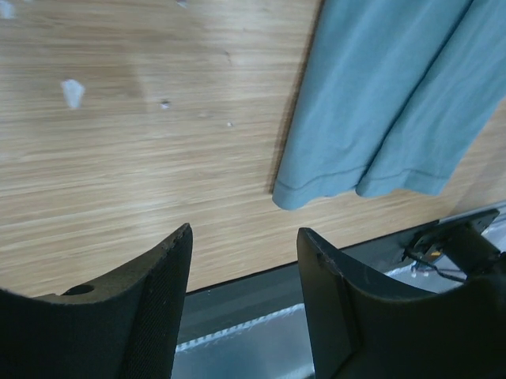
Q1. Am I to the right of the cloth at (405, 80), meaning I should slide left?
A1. no

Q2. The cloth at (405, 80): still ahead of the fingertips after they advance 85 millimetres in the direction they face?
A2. yes

